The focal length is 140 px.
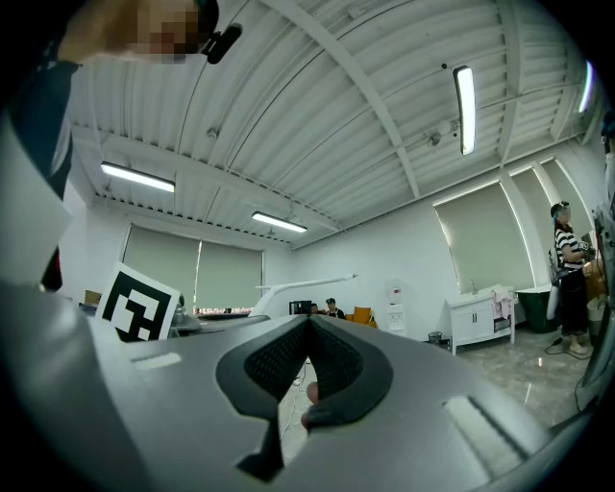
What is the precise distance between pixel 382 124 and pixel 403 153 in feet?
1.671

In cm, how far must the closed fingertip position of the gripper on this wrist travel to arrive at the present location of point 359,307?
315.7

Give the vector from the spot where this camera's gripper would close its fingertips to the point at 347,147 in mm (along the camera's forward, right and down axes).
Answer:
(1466, 475, -1242)

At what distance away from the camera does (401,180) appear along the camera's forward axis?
83.71 inches

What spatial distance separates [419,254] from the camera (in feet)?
7.456

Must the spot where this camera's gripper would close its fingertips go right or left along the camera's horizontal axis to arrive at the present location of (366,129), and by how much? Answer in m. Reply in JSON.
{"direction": "right", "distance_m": 0.650}

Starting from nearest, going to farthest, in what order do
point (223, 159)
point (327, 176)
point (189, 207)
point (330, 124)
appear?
point (330, 124) < point (223, 159) < point (327, 176) < point (189, 207)

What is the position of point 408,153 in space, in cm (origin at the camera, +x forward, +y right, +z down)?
(158.7, 137.9, -125.5)

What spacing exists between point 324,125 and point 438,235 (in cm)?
255.1

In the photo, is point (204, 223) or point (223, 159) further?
point (204, 223)

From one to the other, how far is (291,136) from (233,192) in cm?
135.9

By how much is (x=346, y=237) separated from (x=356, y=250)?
41.8 centimetres

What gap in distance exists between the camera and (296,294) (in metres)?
4.304

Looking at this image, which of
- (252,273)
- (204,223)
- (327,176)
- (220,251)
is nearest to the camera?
(327,176)

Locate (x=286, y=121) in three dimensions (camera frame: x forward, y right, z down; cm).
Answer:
(121.9, -23.2, -125.1)

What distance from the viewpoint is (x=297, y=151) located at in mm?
1594

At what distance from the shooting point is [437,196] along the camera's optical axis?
2163mm

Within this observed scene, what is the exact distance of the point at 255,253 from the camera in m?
4.059

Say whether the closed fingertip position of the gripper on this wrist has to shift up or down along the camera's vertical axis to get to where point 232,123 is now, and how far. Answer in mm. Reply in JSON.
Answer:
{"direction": "up", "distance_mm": 1289}

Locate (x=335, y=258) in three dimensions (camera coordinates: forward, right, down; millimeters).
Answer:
(3575, 659, 362)

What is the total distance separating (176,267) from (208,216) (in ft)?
4.671

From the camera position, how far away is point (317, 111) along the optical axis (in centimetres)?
114.3

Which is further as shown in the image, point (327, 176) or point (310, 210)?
point (310, 210)

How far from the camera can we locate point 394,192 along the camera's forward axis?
2.445 metres

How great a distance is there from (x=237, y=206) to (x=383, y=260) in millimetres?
3064

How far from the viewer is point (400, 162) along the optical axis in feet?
5.819

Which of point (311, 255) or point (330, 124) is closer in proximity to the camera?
point (330, 124)
